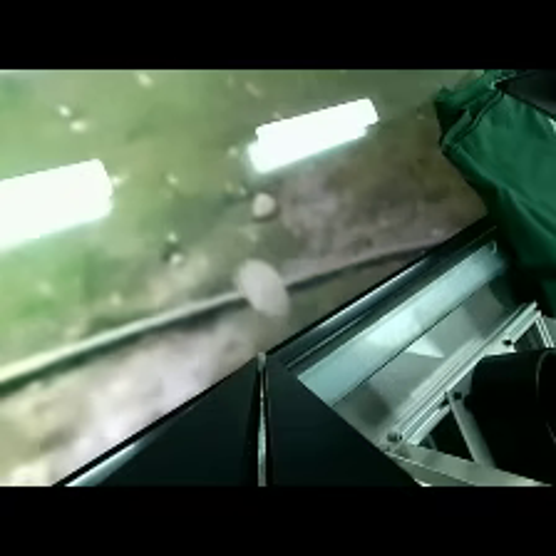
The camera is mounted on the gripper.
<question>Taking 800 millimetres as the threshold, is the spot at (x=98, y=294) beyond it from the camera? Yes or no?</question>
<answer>no</answer>
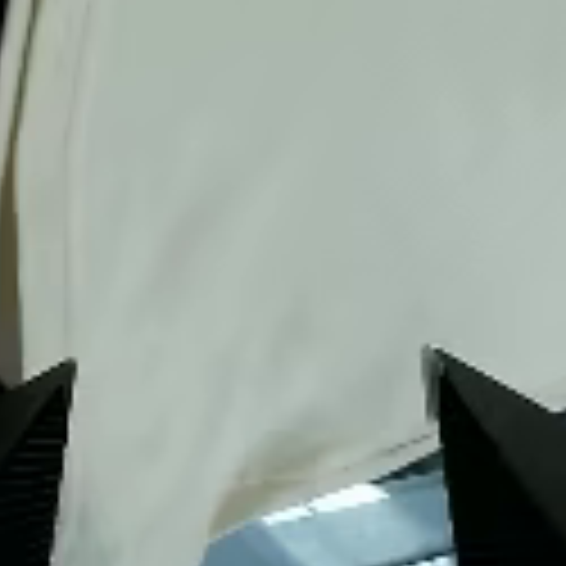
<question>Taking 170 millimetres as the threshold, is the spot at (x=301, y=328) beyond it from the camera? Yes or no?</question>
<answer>yes</answer>
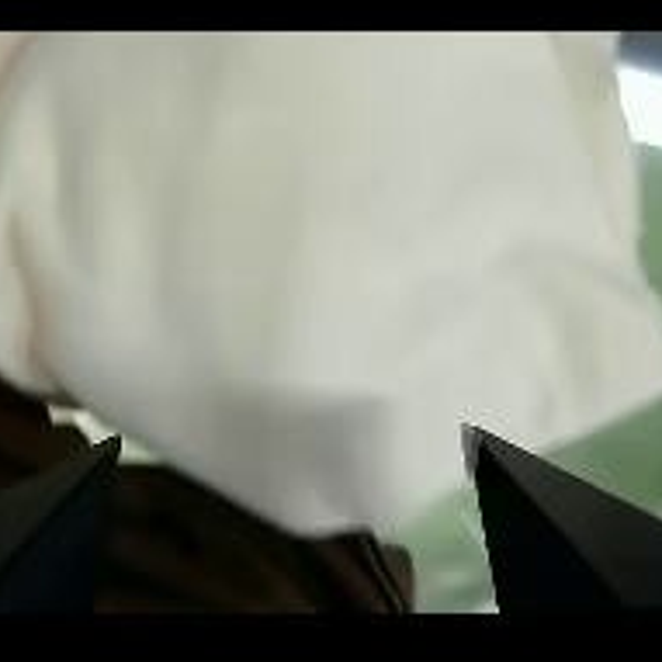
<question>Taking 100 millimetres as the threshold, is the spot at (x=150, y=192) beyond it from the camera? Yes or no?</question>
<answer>yes</answer>
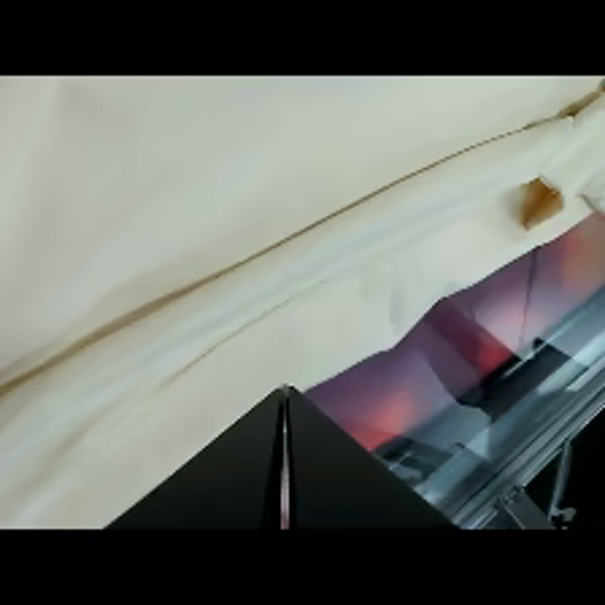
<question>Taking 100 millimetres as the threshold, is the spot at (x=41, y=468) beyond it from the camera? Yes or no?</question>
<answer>yes</answer>
